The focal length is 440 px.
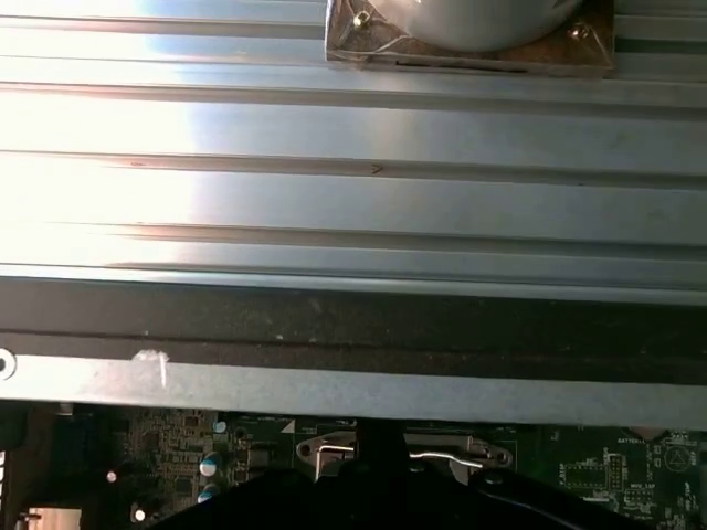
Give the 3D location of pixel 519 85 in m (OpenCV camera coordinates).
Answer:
(0.096, -0.105, 0.247)

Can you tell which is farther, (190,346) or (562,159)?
(562,159)

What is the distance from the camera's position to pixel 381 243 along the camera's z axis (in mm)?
243

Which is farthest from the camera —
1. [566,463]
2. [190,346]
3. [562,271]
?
[562,271]

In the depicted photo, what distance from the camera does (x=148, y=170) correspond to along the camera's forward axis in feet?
0.80

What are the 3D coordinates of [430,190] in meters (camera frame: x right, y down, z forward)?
(0.044, -0.044, 0.244)

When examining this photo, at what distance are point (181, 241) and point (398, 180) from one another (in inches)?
4.92

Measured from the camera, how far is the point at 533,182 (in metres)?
0.24

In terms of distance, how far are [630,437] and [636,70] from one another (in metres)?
0.20

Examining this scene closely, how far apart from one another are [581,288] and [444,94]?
0.429 ft

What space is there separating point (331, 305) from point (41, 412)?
188 millimetres

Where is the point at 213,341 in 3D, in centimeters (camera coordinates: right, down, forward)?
(-2.1, 1.1, 6.6)

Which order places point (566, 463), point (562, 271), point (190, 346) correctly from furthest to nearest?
point (562, 271) → point (566, 463) → point (190, 346)

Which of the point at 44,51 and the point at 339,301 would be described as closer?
the point at 339,301

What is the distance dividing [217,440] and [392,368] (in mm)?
173

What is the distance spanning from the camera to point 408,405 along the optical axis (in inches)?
2.59

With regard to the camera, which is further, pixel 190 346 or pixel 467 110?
pixel 467 110

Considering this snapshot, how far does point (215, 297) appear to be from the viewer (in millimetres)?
66

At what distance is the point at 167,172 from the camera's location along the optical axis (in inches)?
9.65

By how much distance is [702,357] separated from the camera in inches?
2.61

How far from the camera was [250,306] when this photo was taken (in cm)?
6.6

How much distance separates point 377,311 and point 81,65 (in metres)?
0.27

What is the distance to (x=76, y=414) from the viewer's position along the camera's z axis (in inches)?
8.15
